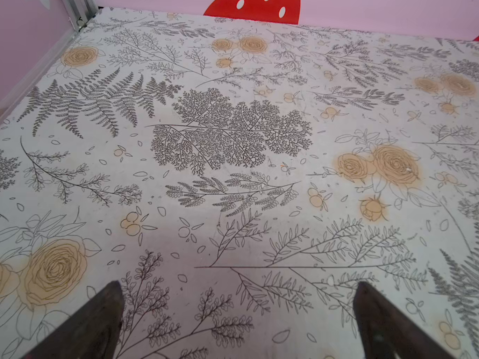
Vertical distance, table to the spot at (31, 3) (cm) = 2.5
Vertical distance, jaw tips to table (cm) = 6.0
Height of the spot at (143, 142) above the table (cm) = 0.0
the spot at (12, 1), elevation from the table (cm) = 3.6
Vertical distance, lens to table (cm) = 16.6
